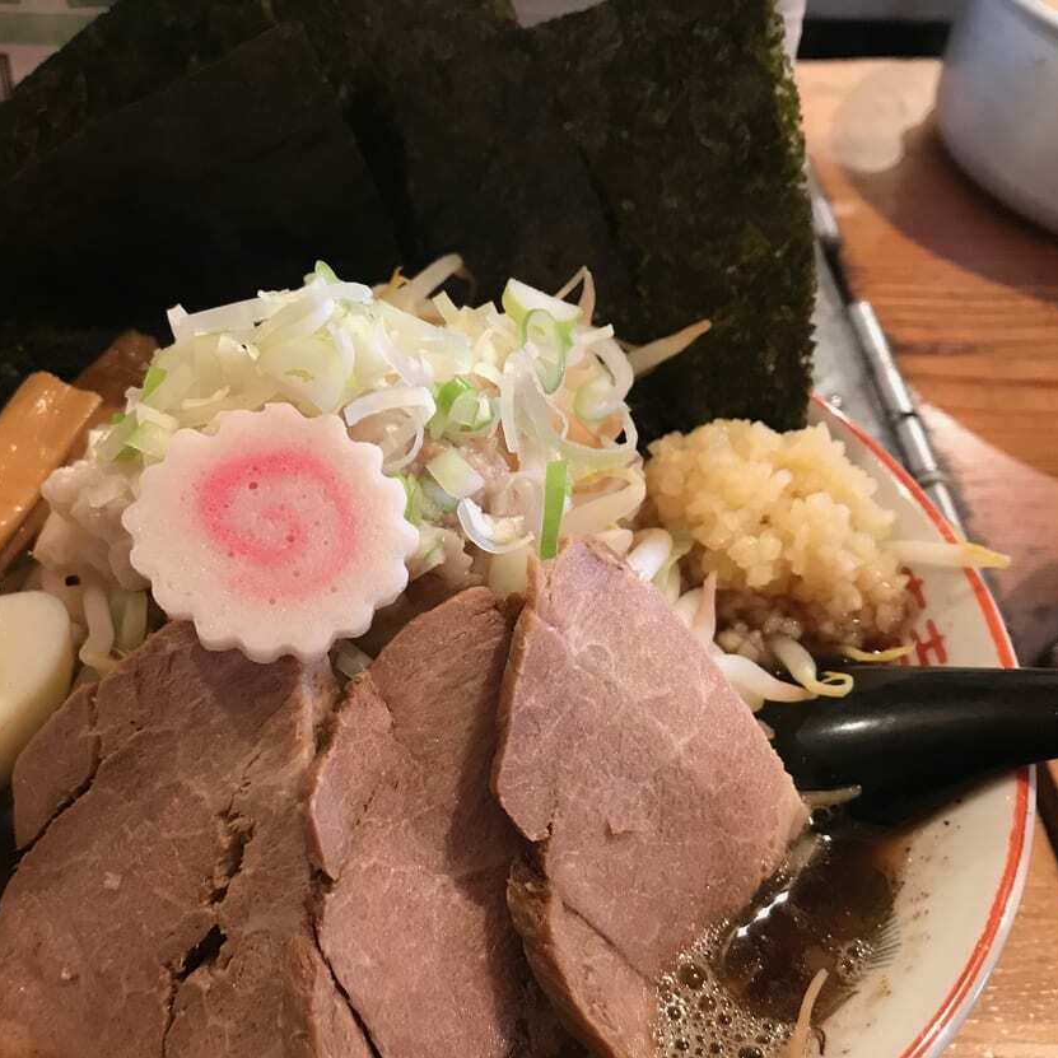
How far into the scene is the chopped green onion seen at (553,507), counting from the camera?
10.2 inches

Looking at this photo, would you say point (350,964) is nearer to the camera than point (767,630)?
Yes

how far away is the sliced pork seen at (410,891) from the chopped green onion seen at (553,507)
2.7 inches

